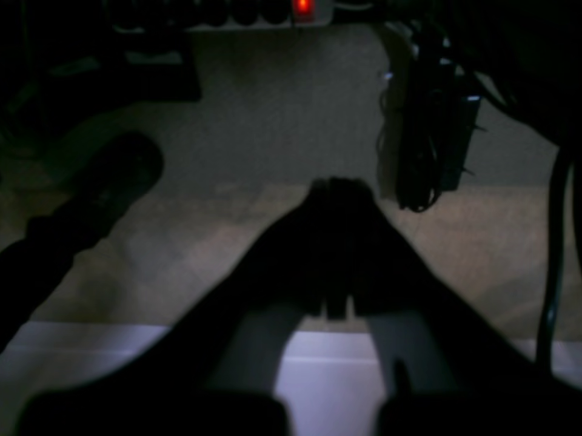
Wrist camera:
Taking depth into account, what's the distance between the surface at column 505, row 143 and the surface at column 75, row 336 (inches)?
67.3 in

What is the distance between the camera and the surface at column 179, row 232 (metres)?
1.056 m

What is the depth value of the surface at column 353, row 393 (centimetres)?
122.4 cm

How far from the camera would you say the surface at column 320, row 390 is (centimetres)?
124.5 cm

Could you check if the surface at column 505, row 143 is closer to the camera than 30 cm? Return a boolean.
false

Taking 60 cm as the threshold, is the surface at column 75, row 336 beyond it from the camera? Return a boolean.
true

